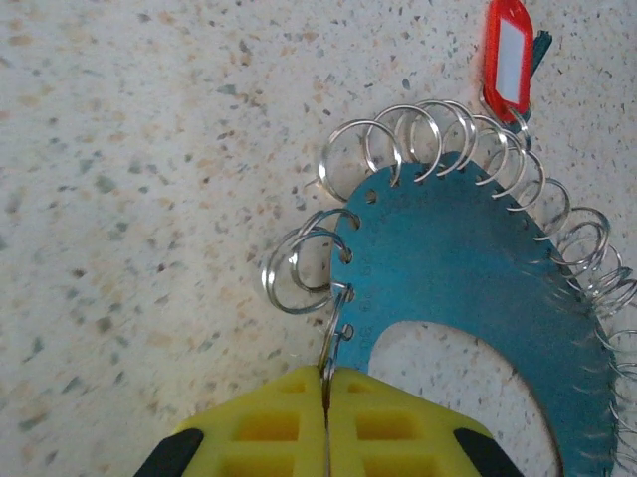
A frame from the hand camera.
(1) Give the depth of the tag relative to the camera.
Solution: Maybe 142 mm.
(2) what's the side-to-side gap from the fingers to the tag
Solution: 68 mm to the right, more or less.
(3) wrist cam: the tag above or below the jaws' center line, how far
Solution: Estimate: 80 mm up.
